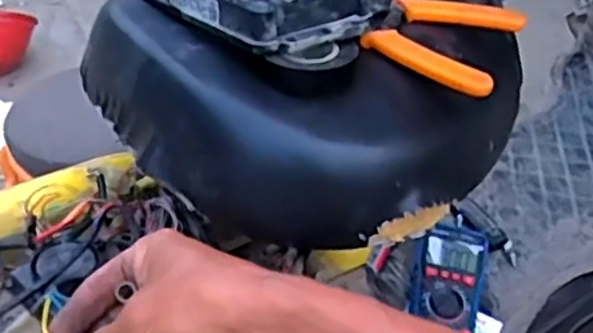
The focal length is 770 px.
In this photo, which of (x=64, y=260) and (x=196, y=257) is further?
(x=64, y=260)

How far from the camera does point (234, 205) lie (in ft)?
1.435

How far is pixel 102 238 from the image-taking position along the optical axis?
622 millimetres

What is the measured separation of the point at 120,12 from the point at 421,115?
0.706 ft

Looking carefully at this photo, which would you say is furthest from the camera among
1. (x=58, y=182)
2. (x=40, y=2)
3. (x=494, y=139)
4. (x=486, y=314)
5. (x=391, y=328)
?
(x=40, y=2)

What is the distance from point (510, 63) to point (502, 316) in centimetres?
28.8

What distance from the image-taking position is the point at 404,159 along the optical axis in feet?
1.462

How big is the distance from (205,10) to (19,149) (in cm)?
79.4

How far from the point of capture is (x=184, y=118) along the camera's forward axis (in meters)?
0.440

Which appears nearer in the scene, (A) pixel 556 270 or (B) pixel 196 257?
(B) pixel 196 257

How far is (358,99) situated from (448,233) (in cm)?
36.0

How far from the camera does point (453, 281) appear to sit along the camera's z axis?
0.727m

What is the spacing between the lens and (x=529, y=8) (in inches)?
79.02

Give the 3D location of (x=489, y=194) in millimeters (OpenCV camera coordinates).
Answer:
(223, 32, 884)

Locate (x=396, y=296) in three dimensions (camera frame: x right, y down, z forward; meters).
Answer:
(0.099, 0.129, 0.767)

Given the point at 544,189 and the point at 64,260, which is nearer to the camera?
the point at 64,260

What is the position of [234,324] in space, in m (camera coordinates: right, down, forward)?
(-0.031, 0.079, 0.388)

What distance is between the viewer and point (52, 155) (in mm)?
1137

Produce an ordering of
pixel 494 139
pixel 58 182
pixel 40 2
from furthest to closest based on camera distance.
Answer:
1. pixel 40 2
2. pixel 58 182
3. pixel 494 139

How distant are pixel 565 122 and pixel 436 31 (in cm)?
55.4

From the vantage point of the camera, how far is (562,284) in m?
0.787

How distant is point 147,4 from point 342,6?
14.1 cm

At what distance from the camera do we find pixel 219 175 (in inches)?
17.24
